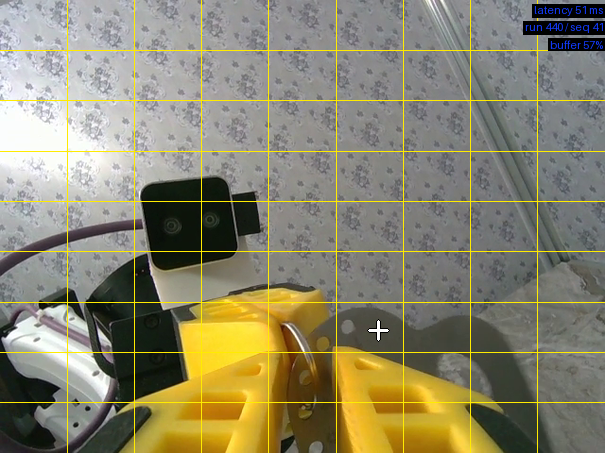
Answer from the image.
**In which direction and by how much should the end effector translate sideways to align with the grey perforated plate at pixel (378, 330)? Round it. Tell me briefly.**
It's 2 cm to the right.

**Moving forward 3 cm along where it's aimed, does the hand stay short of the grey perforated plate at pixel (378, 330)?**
no

